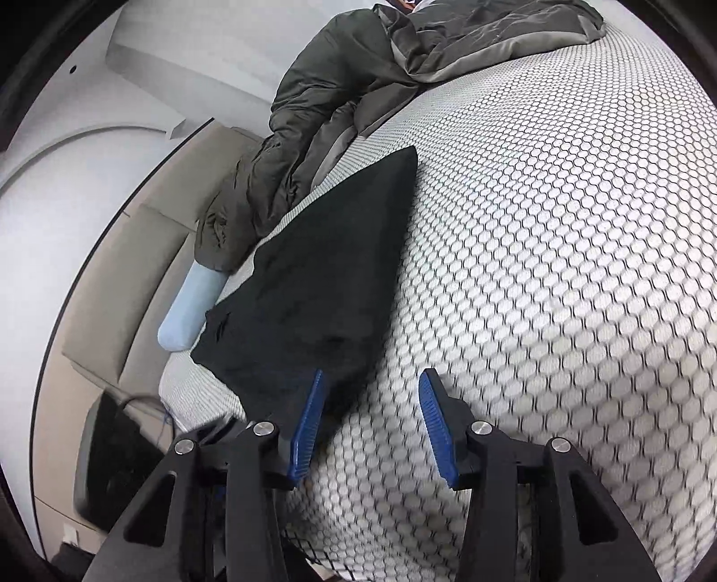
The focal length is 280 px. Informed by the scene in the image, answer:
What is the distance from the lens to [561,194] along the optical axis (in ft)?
0.45

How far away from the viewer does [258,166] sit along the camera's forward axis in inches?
29.75

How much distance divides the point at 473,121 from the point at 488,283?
0.24 m

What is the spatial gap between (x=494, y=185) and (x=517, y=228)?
0.06 m

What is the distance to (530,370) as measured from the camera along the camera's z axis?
11.3 cm

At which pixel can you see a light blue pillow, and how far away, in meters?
(187, 314), 0.942 meters

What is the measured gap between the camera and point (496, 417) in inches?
4.48

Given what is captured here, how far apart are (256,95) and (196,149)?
649 mm

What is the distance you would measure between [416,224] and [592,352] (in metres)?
0.18

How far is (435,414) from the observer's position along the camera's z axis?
3.72 inches

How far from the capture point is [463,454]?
0.07m

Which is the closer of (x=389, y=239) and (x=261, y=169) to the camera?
(x=389, y=239)

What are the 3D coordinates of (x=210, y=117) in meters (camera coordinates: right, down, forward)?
(-1.419, -1.695, 1.722)

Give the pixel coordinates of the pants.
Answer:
(322,277)

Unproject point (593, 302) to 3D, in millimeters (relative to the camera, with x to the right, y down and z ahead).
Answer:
(111, -1, 101)

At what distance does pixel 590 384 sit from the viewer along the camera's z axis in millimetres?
87

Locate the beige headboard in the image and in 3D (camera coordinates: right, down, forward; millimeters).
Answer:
(135,277), at (-1338, -160, 1145)

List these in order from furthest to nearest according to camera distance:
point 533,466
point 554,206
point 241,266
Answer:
1. point 241,266
2. point 554,206
3. point 533,466

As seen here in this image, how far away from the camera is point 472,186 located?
8.17 inches

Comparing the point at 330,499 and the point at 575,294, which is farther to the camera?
the point at 330,499
